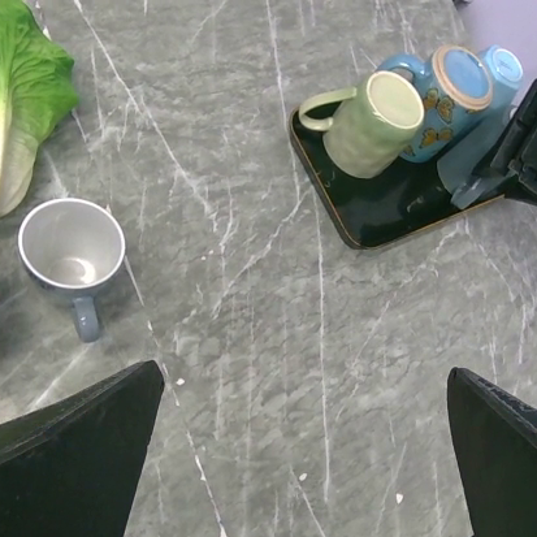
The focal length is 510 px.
the base-up pale ceramic mug @ (377, 120) span across (centimetres): 11.4
the dark tray @ (377, 211)-the base-up pale ceramic mug @ (377, 120) closer to camera: base-up pale ceramic mug
the pale blue mug @ (451, 81) distance from viewpoint (centimetres): 54.4
